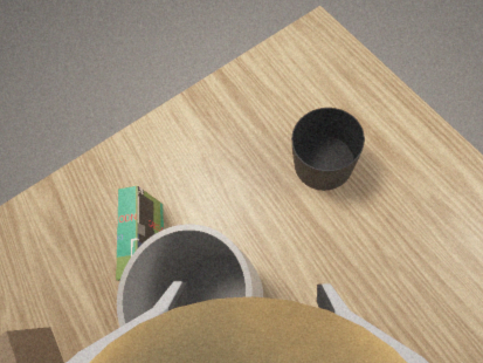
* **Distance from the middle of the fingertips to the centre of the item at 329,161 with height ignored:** 15.2 cm
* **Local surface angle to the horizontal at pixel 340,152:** 0°
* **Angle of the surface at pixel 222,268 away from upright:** 90°
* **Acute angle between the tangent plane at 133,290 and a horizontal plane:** 90°
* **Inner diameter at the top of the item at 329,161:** 6.5 cm
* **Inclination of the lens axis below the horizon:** 66°
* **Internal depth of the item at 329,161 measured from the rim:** 5.2 cm
